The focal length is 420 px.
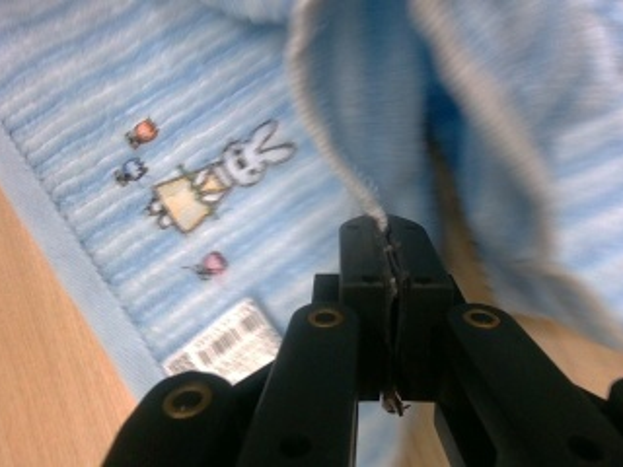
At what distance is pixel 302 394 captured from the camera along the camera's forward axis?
0.057 metres

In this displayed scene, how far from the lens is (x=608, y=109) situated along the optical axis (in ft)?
0.579

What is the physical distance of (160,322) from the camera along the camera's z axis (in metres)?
0.164

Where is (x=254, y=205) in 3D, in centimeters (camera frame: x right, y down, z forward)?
(-2.3, -1.1, 17.2)

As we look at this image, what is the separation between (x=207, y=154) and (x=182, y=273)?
0.162ft

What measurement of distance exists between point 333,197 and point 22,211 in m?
0.122

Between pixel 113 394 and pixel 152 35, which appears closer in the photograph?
pixel 113 394

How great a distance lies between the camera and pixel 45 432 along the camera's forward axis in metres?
0.157

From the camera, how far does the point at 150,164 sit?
0.175m

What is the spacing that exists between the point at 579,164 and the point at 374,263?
0.454ft

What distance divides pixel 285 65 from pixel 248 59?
17 millimetres

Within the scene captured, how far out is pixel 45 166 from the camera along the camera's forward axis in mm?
175

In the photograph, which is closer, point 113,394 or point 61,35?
point 113,394

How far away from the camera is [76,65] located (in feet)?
0.602

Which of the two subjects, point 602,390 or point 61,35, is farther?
point 61,35

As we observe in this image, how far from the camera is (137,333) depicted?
163mm

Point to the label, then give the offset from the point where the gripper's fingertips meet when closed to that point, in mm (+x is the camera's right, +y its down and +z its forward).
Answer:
(220,345), offset (-49, 36, 50)

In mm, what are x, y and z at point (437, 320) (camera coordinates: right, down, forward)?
(24, 16, 78)
